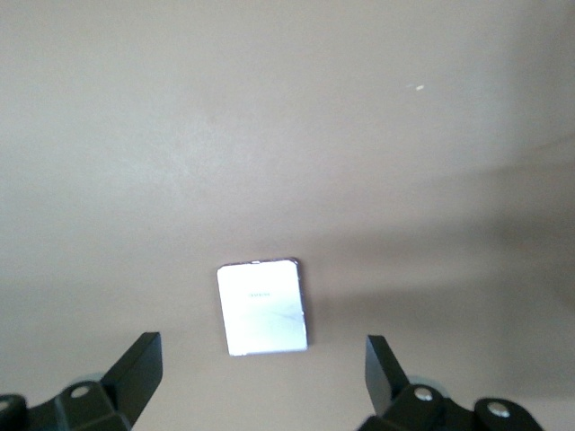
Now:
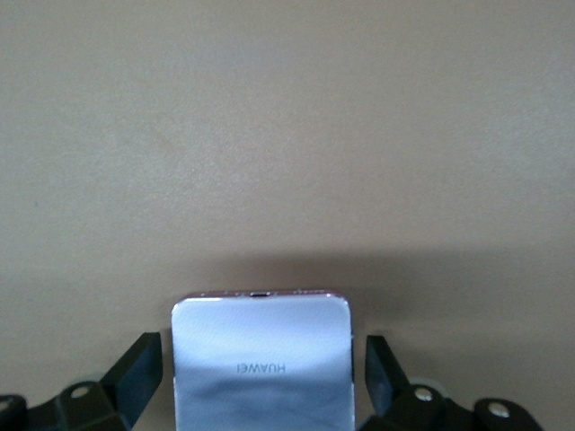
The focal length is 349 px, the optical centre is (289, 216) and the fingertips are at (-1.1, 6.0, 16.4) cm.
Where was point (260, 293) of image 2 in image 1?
[255, 261]
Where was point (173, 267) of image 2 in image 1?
[215, 252]
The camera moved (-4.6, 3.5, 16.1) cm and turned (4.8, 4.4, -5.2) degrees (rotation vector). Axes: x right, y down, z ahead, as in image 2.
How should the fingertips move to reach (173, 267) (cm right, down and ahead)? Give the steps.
In image 1: (215, 252)
Lens distortion: small, but the shift is too small to rely on once the turn is undone
Estimated depth ~ 15.9 cm
Right of the camera = (x - centre x) * depth / focal length = (173 - 289) * 15.9 / 349 = -5.3 cm
Down from the camera = (y - centre y) * depth / focal length = (267 - 216) * 15.9 / 349 = 2.3 cm
Offset = (right, down, depth) - fingertips = (-5.3, 2.3, 15.9) - (-1.1, 6.0, 16.4) = (-4.2, -3.7, -0.5) cm
Between the fingers? no
